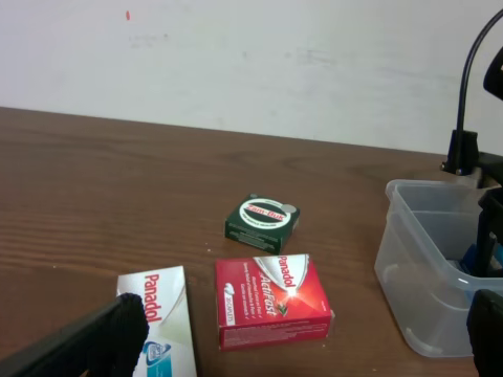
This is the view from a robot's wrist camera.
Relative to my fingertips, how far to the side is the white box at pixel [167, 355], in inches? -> Lining my fingers up with the white box at pixel [167, 355] takes a sideways move of 3 inches to the left.
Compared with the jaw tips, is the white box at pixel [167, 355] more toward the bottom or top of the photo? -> The white box at pixel [167, 355] is closer to the bottom edge than the jaw tips.
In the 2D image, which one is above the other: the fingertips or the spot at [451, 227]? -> The spot at [451, 227] appears above the fingertips in the 2D image.
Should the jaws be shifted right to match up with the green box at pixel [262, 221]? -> No.
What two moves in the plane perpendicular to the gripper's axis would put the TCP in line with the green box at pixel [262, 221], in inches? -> To center the green box at pixel [262, 221] on the tool axis, the gripper moves 2 inches to the left and 5 inches down.
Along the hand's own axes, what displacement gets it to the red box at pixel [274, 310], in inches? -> Your fingertips get to the red box at pixel [274, 310] if you move the hand 1 inch to the left, 5 inches down and 5 inches forward.
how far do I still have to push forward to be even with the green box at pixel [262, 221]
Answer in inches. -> For the fingertips to be even with the green box at pixel [262, 221], the arm must advance 9 inches.
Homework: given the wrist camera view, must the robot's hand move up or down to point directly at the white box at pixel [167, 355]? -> For pointing at the white box at pixel [167, 355], the required shift in the wrist image is down.
